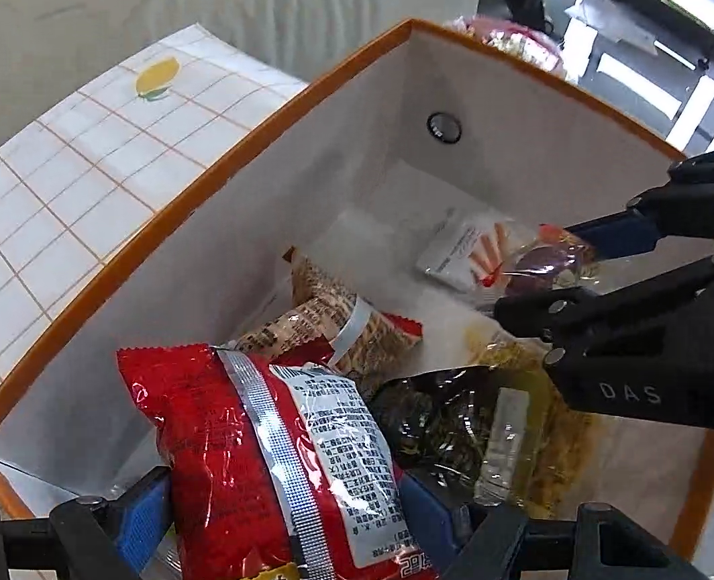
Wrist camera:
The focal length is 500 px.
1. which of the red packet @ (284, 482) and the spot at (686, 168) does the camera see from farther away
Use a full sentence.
Of the red packet @ (284, 482) and the spot at (686, 168), the one farther from the camera is the spot at (686, 168).
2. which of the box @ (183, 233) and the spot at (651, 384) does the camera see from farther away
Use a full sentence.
Of the box @ (183, 233) and the spot at (651, 384), the one farther from the camera is the box @ (183, 233).
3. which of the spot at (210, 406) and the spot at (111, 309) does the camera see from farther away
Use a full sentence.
Of the spot at (210, 406) and the spot at (111, 309), the one farther from the camera is the spot at (111, 309).
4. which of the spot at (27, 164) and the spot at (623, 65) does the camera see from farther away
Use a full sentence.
Of the spot at (27, 164) and the spot at (623, 65), the one farther from the camera is the spot at (623, 65).
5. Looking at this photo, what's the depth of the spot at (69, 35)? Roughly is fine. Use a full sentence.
The spot at (69, 35) has a depth from the camera of 46 cm.
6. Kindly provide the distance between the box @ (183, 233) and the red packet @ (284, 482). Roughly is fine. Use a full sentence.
distance from the box @ (183, 233) to the red packet @ (284, 482) is roughly 10 cm
